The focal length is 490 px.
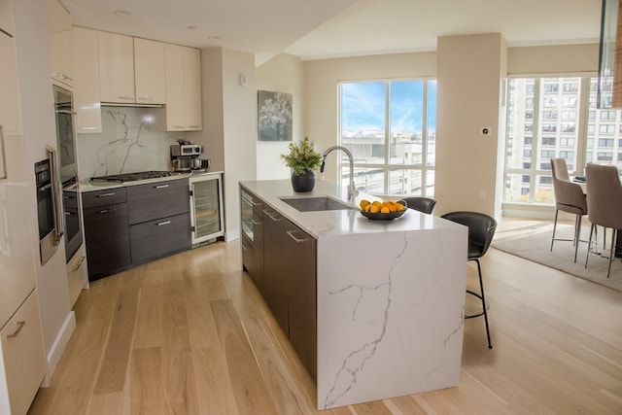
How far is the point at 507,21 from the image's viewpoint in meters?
5.81

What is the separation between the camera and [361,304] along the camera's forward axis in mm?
2412

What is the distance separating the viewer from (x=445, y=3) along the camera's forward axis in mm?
4980

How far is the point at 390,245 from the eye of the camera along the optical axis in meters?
2.41

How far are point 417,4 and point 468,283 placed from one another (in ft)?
9.32

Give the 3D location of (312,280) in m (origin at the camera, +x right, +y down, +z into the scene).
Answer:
(0.01, 0.36, 2.42)

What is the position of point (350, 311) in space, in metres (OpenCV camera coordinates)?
(0.19, 0.51, 2.40)

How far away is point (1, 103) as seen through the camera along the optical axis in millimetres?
2146

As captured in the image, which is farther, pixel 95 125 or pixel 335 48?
pixel 335 48

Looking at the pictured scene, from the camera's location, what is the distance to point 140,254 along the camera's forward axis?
4.92 m

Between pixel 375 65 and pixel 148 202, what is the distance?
451 cm

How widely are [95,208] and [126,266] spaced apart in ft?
2.34

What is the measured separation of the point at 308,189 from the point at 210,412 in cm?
195

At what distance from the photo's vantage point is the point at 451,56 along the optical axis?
258 inches

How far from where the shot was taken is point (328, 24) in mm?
4852

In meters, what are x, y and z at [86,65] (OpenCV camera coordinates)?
(-2.11, -1.33, 4.60)

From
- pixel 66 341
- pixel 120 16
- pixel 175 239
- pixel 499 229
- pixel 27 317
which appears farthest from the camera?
pixel 499 229

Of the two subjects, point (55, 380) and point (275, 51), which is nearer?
point (55, 380)

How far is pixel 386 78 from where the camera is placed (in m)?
7.80

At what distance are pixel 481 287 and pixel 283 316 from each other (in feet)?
4.31

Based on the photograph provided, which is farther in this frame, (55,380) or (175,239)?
(175,239)

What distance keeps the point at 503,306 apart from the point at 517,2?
123 inches

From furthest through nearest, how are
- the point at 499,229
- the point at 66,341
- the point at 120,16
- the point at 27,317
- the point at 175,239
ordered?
the point at 499,229 > the point at 175,239 > the point at 120,16 > the point at 66,341 > the point at 27,317
